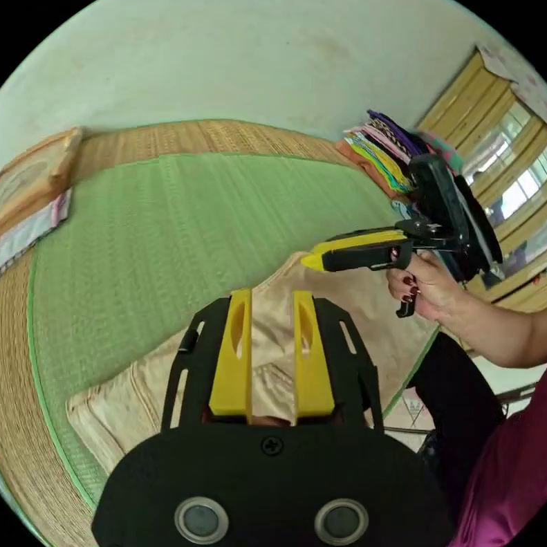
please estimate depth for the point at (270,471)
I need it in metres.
0.035 m
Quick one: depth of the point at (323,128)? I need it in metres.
1.401 m
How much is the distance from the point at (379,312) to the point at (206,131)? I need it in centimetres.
116.9 cm
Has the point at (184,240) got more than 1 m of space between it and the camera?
no
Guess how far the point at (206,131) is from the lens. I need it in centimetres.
87.1 cm
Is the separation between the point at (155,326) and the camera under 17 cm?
no
